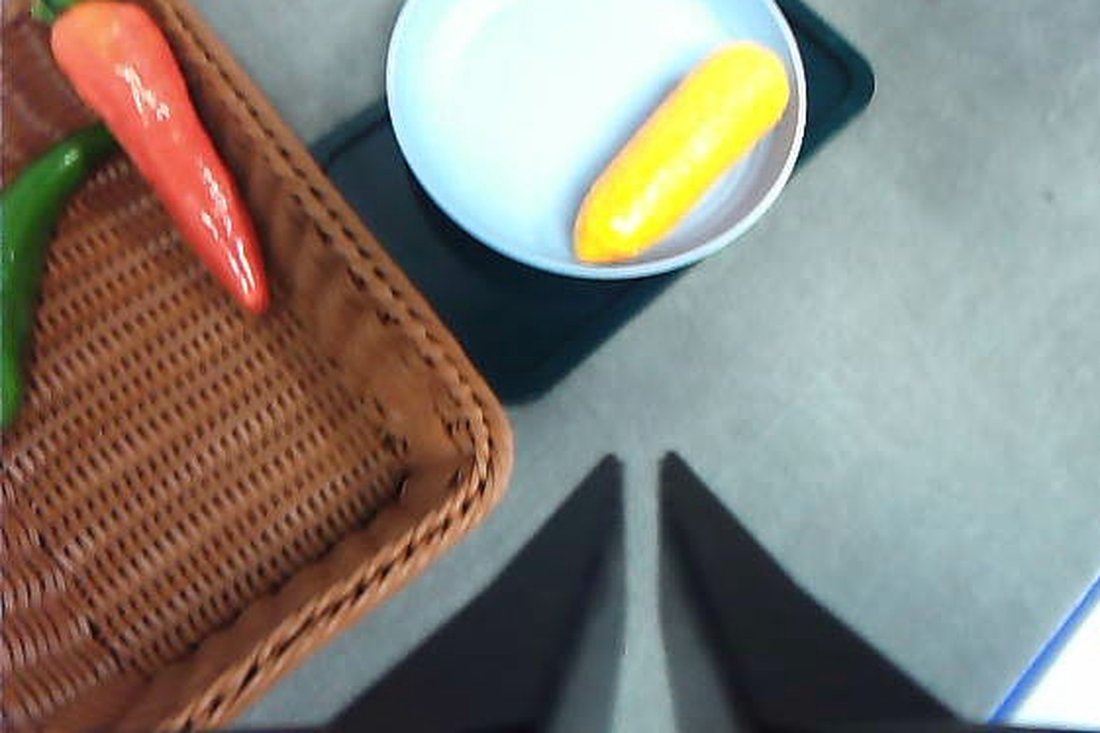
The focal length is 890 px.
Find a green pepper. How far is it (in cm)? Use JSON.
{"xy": [32, 202], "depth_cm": 37.4}
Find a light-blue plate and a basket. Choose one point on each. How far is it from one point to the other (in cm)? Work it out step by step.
Light-blue plate: pixel (542, 38), depth ≈ 47.2 cm
Basket: pixel (224, 477), depth ≈ 36.2 cm
Difference across the image ≈ 23.7 cm
Depth difference = 47.2 - 36.2 = 11.0 cm
Straight-line distance = √(difference across the image² + depth difference²) = √(23.7² + 11.0²) = 26.1 cm
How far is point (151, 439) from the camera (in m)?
0.365
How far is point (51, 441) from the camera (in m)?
0.361
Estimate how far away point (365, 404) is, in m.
0.377
